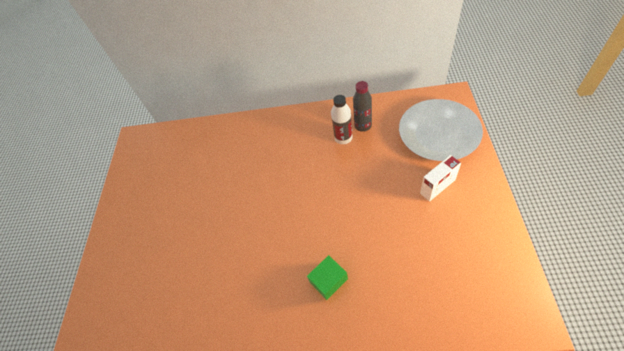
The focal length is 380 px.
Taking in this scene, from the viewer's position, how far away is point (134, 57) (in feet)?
3.77

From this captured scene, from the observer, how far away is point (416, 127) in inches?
38.80

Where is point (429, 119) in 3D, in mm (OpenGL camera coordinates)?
(311, 149, -996)

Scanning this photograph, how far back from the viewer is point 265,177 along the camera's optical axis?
96.8 cm

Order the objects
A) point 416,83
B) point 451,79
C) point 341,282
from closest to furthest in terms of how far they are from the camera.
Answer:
point 341,282 < point 416,83 < point 451,79

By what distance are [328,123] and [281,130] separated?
13.1 centimetres

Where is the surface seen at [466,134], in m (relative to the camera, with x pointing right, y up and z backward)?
(0.390, 0.105, -0.950)

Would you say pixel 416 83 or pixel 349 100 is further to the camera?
pixel 416 83

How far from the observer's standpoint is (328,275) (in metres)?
0.76

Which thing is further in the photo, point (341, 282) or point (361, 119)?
point (361, 119)

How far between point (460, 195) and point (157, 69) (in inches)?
38.30

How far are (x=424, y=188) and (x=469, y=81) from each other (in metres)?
1.35

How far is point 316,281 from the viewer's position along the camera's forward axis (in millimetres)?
758

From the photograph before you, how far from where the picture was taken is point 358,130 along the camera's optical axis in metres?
1.01

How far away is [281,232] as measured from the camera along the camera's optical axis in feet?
2.88

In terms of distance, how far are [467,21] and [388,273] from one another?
1953 millimetres

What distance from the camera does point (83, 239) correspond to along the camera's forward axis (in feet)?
5.72
